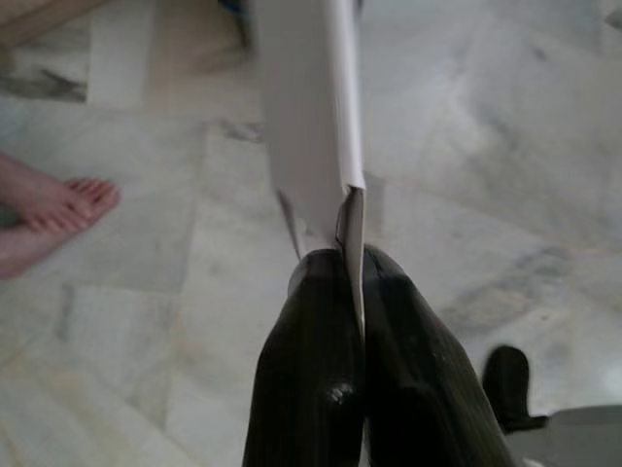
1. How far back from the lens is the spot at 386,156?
692 mm
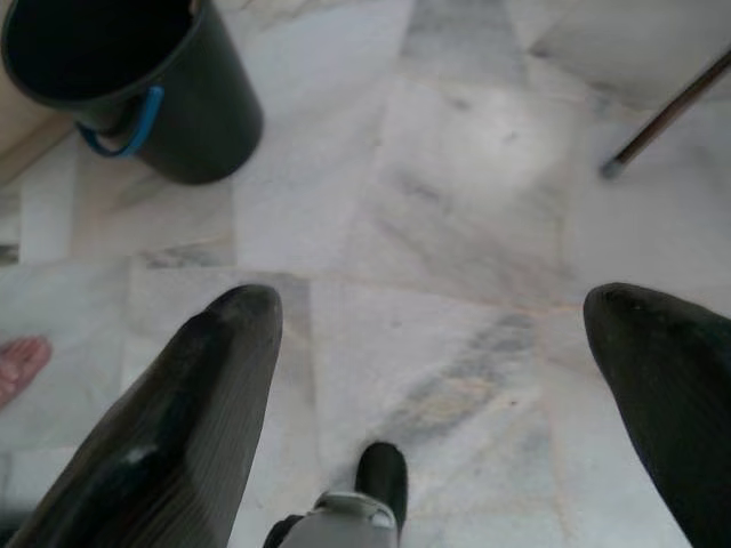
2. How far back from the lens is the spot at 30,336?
826 mm
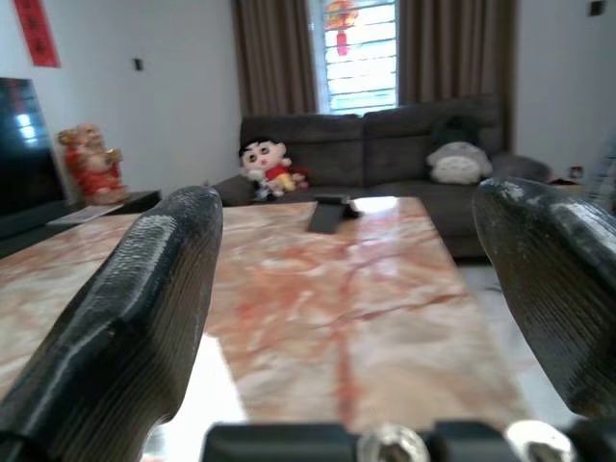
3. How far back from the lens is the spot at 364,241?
686 mm
